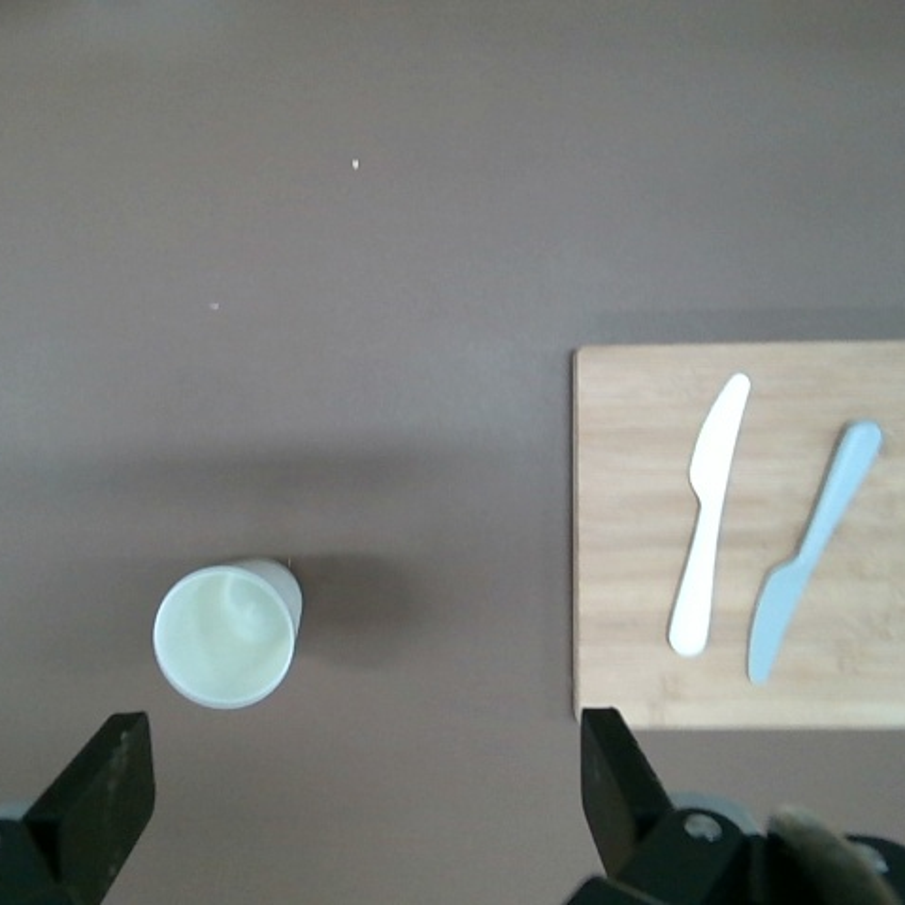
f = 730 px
Scanning the gripper right-to-left across the camera view, does it line up with the cup before or after crossing where it is now? after
Right or left: which direction should I push the cup to close its gap with the photo's centre line? right
For the shortest reach from an image edge to the wooden cutting board near (885, 649), should the arm enter from the right or left edge? right
